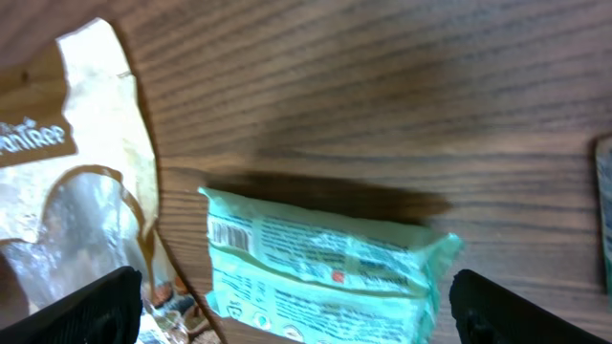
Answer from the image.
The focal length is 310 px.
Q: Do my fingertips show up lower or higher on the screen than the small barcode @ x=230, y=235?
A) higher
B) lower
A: B) lower
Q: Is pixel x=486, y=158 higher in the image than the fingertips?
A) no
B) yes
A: B) yes
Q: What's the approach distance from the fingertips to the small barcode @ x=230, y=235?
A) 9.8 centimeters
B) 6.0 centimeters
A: B) 6.0 centimeters
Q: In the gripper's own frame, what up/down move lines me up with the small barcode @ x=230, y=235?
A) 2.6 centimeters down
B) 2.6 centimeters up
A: A) 2.6 centimeters down
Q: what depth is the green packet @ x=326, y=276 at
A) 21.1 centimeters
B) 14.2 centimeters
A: B) 14.2 centimeters
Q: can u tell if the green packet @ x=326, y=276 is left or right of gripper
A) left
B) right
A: B) right
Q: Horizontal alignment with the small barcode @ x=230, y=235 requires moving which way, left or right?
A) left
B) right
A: A) left
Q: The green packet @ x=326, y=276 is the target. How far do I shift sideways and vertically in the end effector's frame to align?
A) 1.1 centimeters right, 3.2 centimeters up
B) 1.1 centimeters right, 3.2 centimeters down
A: B) 1.1 centimeters right, 3.2 centimeters down
